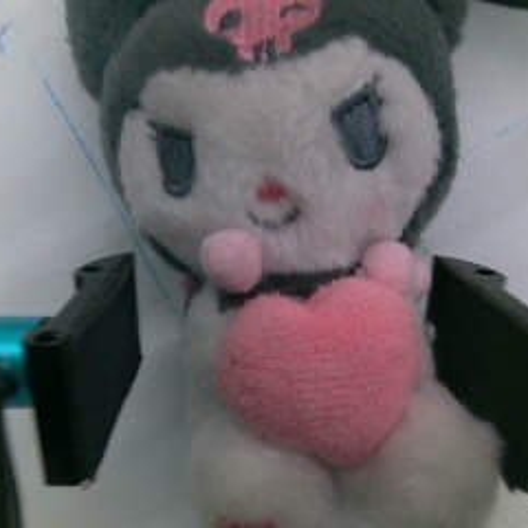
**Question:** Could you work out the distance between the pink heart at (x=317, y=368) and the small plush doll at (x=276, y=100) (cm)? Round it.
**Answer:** ~4 centimetres

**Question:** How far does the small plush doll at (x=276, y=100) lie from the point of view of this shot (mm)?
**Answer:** ~68 millimetres

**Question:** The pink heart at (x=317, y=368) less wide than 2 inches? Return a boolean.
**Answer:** true

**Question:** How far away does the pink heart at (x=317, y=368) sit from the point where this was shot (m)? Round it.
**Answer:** ~0.06 metres

